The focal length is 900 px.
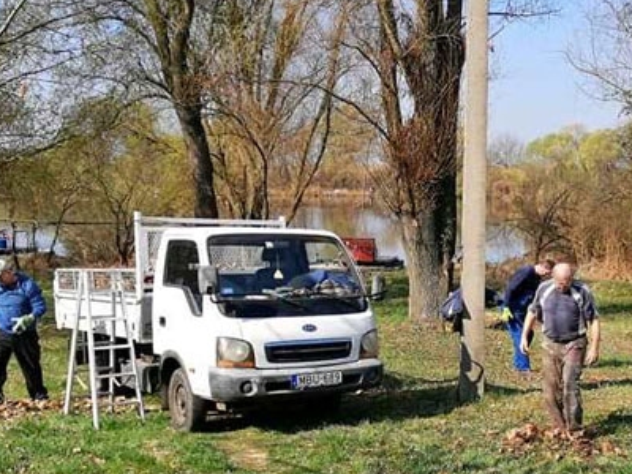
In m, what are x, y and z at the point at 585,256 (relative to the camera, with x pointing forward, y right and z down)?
(32.38, 9.73, 0.71)

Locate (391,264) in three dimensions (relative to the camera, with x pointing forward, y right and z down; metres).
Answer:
(40.20, 3.36, 1.24)

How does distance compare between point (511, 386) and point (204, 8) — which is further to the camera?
point (204, 8)

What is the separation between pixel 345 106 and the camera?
21.2 m

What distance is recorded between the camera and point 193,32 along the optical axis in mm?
23013

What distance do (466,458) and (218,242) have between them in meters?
3.49

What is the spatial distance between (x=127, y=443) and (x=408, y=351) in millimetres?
7683

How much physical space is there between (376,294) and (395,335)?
25.6 ft

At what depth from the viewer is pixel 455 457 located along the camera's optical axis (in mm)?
7617

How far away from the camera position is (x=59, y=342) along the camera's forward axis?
18.0 meters

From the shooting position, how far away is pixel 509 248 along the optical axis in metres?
42.2

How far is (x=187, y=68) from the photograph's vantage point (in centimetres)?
2239

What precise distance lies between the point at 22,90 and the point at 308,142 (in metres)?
17.2

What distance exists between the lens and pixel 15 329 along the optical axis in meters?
10.9

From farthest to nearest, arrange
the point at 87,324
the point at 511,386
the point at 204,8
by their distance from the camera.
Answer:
the point at 204,8
the point at 511,386
the point at 87,324

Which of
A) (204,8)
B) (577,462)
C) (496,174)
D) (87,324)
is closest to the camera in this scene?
(577,462)

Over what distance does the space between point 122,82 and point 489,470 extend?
17425 mm

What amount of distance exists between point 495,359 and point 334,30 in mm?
8006

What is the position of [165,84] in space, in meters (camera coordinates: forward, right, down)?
(22.84, -3.81, -3.85)

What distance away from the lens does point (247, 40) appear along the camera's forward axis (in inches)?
882

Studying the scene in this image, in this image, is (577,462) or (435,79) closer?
(577,462)

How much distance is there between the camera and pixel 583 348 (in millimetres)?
8079

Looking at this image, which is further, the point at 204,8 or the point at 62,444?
the point at 204,8
